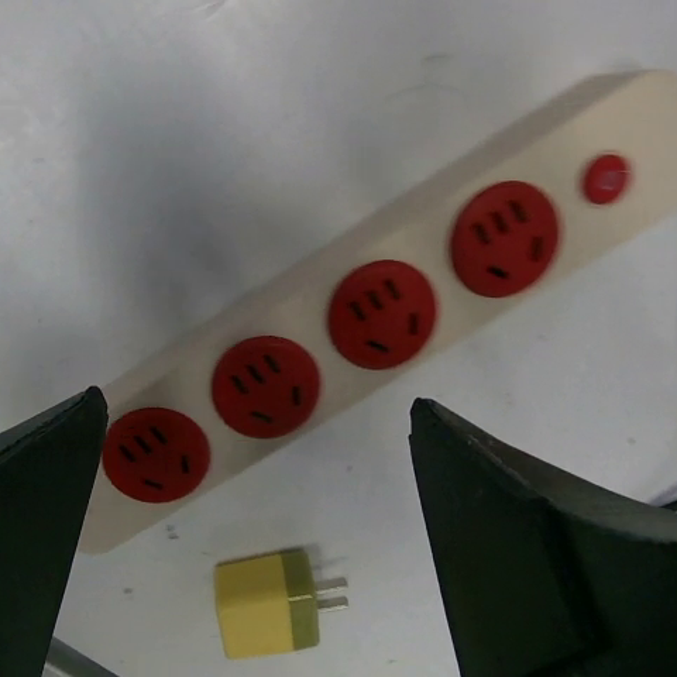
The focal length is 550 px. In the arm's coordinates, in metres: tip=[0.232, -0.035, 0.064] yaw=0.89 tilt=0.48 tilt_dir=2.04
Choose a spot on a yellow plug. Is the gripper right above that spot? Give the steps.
Yellow plug: pixel (270, 605)
Where the gripper would land: (241, 358)
Offset right in the picture ≈ 0.010 m
Offset up in the picture ≈ -0.126 m
Picture right, in the arm's axes = (cos(yaw), sin(yaw)) = (cos(0.89), sin(0.89)) = (0.629, 0.777)
Picture up, in the arm's axes = (-sin(yaw), cos(yaw)) = (-0.777, 0.629)
Move = offset right * picture right + offset up * picture up = 0.010 * (0.629, 0.777) + (-0.126) * (-0.777, 0.629) = (0.104, -0.071) m
New position = tip + move = (0.232, -0.035) + (0.104, -0.071) = (0.336, -0.106) m
Distance to move = sqrt(0.104^2 + (-0.071)^2) = 0.126 m
Lined up (within 0.02 m)? 0.126 >= 0.02, so no
